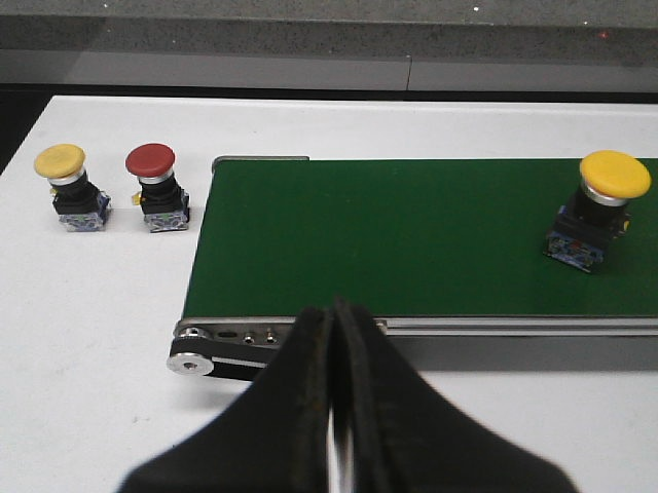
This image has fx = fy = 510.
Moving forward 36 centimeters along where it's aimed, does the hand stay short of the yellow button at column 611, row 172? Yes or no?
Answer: no
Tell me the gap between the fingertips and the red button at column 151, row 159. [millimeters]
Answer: 334 millimeters
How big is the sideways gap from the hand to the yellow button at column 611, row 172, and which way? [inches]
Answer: 7 inches to the right
